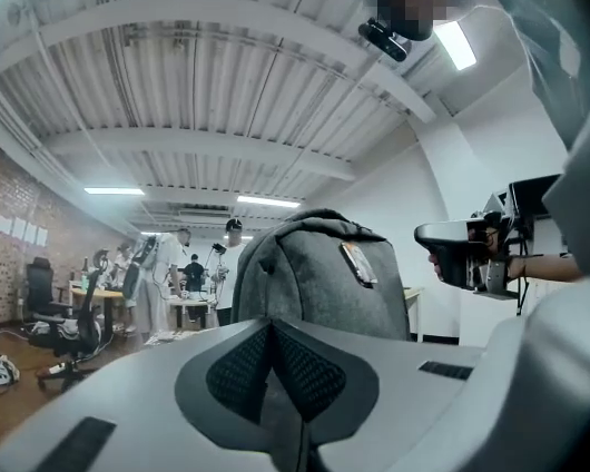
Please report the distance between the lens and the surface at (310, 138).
About 231.8 cm
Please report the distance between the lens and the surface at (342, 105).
About 168.2 cm
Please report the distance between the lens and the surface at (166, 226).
About 397.6 cm
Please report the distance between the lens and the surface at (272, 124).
About 196.7 cm
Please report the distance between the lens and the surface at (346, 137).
About 236.1 cm
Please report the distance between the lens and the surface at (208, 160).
About 245.0 cm
